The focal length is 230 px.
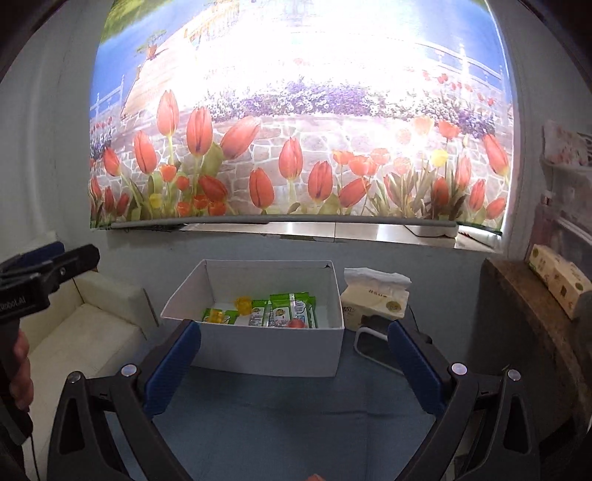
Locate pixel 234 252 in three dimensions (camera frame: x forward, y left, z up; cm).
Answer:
(64.5, 16.7, 0.9)

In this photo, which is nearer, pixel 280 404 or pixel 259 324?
pixel 280 404

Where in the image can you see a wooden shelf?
(525, 315)

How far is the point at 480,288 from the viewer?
0.525 meters

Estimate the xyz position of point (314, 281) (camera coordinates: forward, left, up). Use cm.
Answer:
(49.0, -4.9, -5.6)

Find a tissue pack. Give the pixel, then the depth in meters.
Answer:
[374, 300], 0.410 meters

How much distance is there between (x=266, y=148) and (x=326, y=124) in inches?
5.95

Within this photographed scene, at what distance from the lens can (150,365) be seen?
2.63 inches

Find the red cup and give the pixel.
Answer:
(296, 324)

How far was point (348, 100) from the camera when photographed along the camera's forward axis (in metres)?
0.412

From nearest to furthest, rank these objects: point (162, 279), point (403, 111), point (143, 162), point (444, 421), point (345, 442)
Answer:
point (444, 421), point (345, 442), point (403, 111), point (143, 162), point (162, 279)

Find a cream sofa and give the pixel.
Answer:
(85, 326)

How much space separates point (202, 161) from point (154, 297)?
623 millimetres

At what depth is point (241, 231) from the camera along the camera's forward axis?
2.055 ft

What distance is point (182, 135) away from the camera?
48.7cm

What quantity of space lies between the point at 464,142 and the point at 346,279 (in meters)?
0.484

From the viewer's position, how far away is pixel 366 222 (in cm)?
54.6

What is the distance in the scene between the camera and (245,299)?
1.637 ft

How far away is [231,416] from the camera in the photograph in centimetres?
27.4

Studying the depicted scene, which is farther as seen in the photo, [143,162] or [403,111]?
[143,162]

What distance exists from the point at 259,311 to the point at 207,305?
0.129 metres
